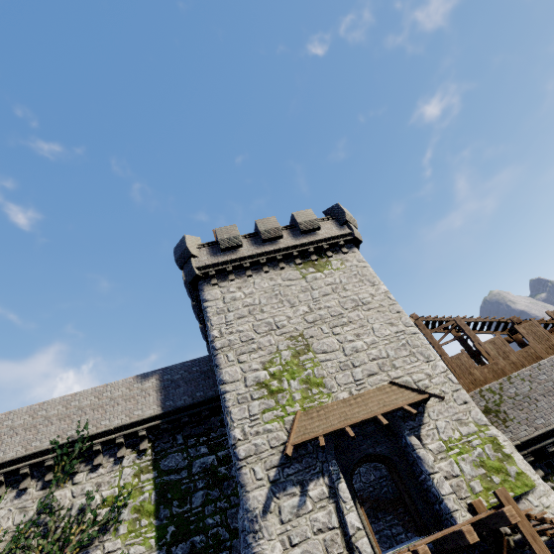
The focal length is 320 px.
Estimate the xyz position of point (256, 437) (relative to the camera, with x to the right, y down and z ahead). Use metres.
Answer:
(-0.79, 6.17, 11.94)

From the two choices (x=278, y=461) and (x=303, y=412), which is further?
(x=303, y=412)

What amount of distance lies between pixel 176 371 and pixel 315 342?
25.2ft

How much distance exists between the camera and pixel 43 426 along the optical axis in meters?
15.0

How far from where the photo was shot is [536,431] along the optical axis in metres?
13.2

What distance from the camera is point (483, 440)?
1154 centimetres

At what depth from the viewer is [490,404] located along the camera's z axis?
1432cm

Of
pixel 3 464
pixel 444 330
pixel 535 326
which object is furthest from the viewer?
pixel 444 330

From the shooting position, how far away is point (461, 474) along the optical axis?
10.8m

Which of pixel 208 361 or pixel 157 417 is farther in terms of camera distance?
pixel 208 361

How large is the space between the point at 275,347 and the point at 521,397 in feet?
37.8

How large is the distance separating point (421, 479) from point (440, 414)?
8.22 feet

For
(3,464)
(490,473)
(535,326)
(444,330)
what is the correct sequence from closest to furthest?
(490,473) < (3,464) < (535,326) < (444,330)

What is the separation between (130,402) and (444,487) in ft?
46.0

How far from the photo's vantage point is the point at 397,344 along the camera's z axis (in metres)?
14.6

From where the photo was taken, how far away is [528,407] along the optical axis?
13834 millimetres

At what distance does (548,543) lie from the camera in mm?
9332

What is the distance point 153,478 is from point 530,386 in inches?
694

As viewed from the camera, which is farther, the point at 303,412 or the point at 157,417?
the point at 157,417

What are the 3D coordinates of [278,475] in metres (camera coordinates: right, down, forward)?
(0.08, 7.05, 11.00)

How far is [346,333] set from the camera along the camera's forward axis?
15.2 meters

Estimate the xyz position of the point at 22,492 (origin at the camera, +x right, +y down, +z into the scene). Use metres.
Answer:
(-11.00, 9.32, 13.53)

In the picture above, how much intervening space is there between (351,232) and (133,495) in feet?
57.4
